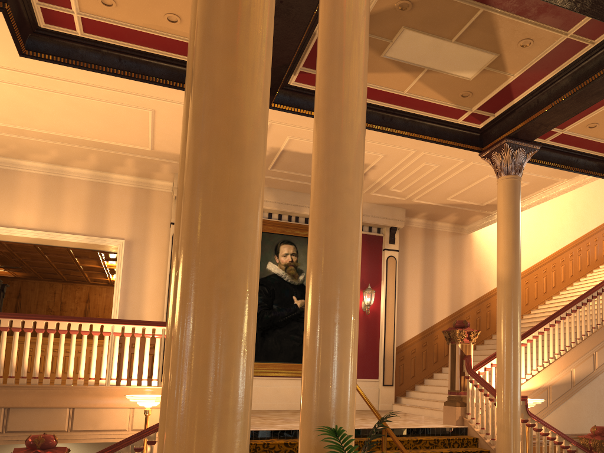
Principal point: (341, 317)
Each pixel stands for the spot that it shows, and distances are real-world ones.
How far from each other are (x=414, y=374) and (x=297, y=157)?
6.01 meters

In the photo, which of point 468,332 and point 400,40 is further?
point 468,332

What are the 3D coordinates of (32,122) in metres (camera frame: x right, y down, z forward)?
(-5.14, -3.21, 8.43)

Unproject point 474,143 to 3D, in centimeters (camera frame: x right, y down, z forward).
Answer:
(205, -276, 810)

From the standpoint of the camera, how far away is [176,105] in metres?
7.79

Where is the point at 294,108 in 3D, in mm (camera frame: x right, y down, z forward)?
(-708, -2892, 7075)

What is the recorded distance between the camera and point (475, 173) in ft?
33.1

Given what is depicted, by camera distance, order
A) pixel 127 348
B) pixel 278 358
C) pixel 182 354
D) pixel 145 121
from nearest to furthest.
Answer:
1. pixel 182 354
2. pixel 127 348
3. pixel 145 121
4. pixel 278 358

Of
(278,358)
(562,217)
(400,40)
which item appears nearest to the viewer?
(400,40)

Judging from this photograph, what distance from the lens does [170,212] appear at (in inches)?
431

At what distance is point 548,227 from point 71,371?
1273cm

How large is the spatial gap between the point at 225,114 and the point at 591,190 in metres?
15.7

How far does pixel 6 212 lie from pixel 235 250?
393 inches

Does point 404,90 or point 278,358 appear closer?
point 404,90

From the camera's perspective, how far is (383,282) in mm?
12292

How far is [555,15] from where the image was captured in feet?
18.0

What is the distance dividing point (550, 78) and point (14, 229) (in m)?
9.59

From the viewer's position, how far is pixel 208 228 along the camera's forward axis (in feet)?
6.90

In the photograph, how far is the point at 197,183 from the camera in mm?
2143

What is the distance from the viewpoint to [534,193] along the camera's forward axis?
435 inches

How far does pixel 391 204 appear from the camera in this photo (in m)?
12.0

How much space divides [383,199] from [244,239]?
992cm

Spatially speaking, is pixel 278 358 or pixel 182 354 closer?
pixel 182 354
